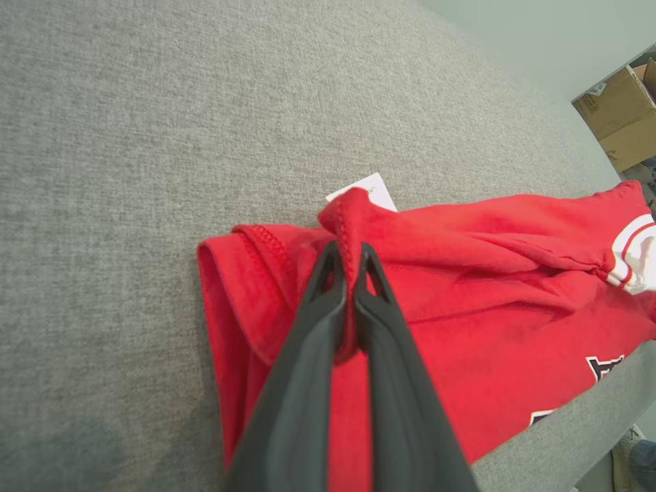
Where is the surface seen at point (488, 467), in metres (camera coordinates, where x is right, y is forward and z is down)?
(0.079, 0.162, 0.110)

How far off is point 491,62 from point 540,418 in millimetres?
339

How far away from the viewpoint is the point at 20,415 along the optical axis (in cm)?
8.2

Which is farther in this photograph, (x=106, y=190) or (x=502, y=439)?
(x=502, y=439)

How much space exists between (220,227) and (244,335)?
41 millimetres

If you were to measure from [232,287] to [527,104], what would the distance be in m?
0.383

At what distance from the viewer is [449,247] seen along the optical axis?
15.3 centimetres

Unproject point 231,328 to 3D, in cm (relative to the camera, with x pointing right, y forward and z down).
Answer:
(-3.2, 11.2, 2.7)

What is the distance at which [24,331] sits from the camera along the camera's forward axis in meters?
0.087

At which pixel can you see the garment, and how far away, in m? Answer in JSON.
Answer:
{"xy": [483, 286], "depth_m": 0.177}

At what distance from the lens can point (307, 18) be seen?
19.7 cm

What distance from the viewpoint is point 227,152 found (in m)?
0.135

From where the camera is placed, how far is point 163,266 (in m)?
0.109

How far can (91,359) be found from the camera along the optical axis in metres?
0.093

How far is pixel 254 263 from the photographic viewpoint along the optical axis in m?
0.118

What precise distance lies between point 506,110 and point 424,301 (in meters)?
0.251

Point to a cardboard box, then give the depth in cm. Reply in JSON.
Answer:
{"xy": [625, 116], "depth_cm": 92.9}

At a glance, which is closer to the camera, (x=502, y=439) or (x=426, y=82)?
(x=502, y=439)

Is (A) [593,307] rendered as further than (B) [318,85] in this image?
Yes
